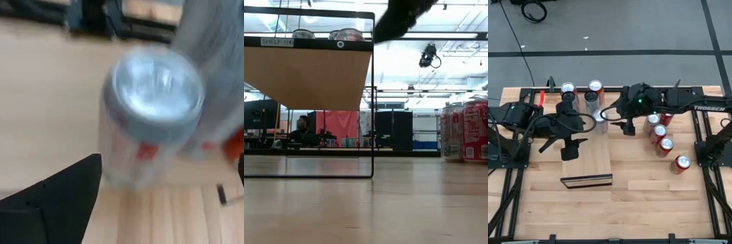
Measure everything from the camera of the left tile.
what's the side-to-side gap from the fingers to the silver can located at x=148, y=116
1.3 cm to the left

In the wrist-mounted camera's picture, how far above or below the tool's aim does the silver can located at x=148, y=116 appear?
1.6 cm up

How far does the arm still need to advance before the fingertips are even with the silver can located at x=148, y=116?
about 2.2 cm

